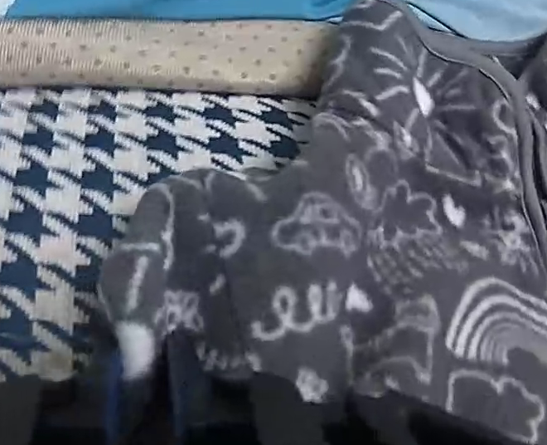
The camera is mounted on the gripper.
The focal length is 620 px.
Between pixel <249, 356> and pixel <288, 110>, the greater distance from the camera belongs to pixel <288, 110>.
The real-world distance between pixel <249, 356> and pixel <288, 110> is approximately 5.6 inches.
The distance between the lens and pixel <526, 315> is 8.3 inches.
The straight-line distance between pixel <532, 185> and pixel <429, 265> is 2.6 inches.
The range from the camera to pixel <429, 265> is 8.3 inches.
From the viewpoint of this photo, pixel <328, 138> is 8.4 inches away.
The distance from the camera to pixel <532, 185> is 9.4 inches.
